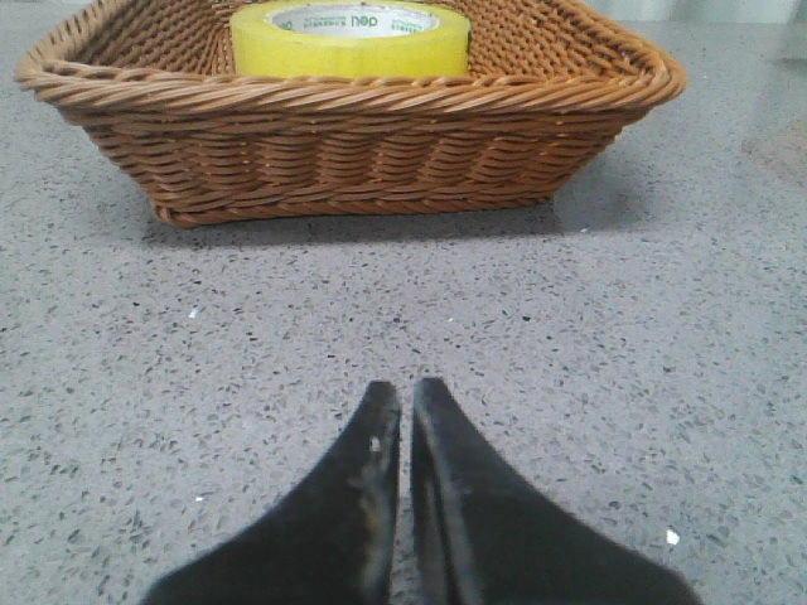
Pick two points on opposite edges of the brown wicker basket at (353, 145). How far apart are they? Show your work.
Real size ≈ 20.1 cm
Opposite edges: (62, 113), (644, 113)
Apparent size = 644 - 62 = 582 px
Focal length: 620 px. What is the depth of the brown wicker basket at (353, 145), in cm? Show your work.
Distance from the camera = focal length * real size / apparent size = 620 * 20.1 / 582 = 21.4 cm
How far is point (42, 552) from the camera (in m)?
0.14
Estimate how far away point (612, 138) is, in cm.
24.2
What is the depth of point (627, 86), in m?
0.22
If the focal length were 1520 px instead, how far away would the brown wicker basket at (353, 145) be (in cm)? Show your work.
Distance from the camera = focal length * real size / apparent size = 1520 * 20.1 / 582 = 52.5 cm
